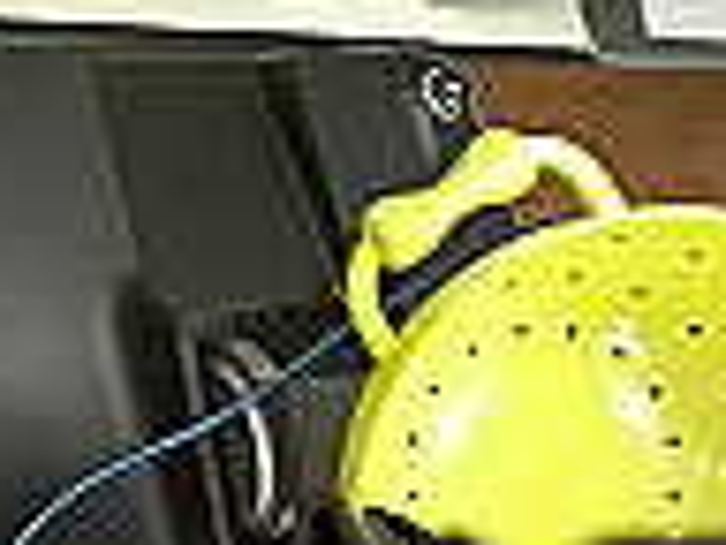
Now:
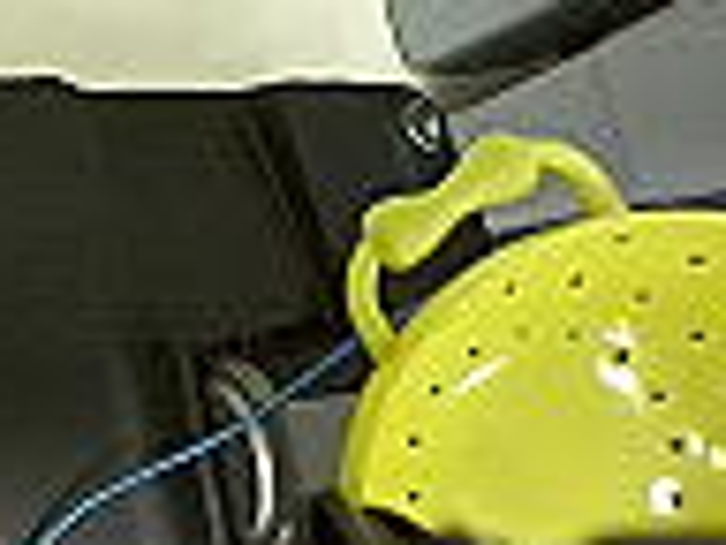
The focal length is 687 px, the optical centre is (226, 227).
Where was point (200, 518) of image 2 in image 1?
[200, 501]
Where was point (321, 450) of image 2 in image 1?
[322, 435]
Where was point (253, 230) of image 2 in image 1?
[261, 205]
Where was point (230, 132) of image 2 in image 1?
[238, 100]
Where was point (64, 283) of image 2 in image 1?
[60, 259]
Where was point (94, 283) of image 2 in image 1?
[92, 259]
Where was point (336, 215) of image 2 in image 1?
[348, 190]
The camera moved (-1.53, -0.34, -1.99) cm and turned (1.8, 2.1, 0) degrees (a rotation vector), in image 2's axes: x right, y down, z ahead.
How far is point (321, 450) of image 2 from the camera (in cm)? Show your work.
In image 1: (322, 435)
Lens distortion: small
With the camera's turn undone = (322, 435) rotated by (-1.8, -2.1, 0) degrees = (297, 458)
Shift in x = 297 - 321 = -24 px
Pixels from centre = 297 - 226 = 71 px
Depth = (focal length * move right - pixels from centre * move ahead) / shift = (687 * (-1.53) - 71 * (-1.99)) / (-24) = (-1051.11 - (-141.29)) / (-24) = -909.82 / (-24) = 37.9 cm
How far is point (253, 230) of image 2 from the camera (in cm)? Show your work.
In image 1: (261, 205)
Lens distortion: small
With the camera's turn undone = (261, 205) rotated by (-1.8, -2.1, 0) degrees = (236, 227)
Shift in x = 236 - 253 = -17 px
Pixels from centre = 236 - 226 = 10 px
Depth = (focal length * move right - pixels from centre * move ahead) / shift = (687 * (-1.53) - 10 * (-1.99)) / (-17) = (-1051.11 - (-19.9)) / (-17) = -1031.21 / (-17) = 60.7 cm
